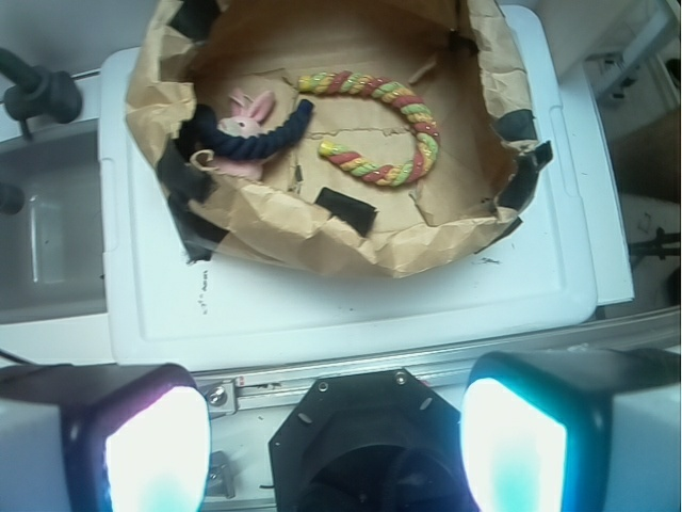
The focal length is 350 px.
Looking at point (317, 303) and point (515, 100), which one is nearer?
point (515, 100)

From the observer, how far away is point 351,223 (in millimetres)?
282

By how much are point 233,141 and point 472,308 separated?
235 millimetres

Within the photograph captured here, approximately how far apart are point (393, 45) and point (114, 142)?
268mm

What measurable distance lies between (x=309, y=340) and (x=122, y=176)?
223mm

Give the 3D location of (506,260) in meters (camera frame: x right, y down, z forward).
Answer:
(0.157, 0.000, 0.298)

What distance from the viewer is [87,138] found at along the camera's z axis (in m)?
0.33

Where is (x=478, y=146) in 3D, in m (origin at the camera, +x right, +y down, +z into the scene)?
(0.131, -0.097, 0.292)

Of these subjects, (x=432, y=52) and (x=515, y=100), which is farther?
(x=432, y=52)

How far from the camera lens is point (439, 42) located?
0.981 feet

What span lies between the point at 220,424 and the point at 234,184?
0.671 ft

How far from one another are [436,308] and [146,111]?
25.6 centimetres

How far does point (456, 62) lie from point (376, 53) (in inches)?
2.78

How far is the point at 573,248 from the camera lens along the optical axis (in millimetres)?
297

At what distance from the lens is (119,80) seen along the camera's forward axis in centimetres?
31.6

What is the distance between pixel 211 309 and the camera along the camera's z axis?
0.977 feet

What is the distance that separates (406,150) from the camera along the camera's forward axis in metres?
0.30

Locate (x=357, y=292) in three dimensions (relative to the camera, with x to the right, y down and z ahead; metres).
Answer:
(0.028, 0.027, 0.296)

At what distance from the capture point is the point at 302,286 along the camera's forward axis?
0.975ft

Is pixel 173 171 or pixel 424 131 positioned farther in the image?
pixel 424 131

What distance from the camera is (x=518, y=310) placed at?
0.29 m
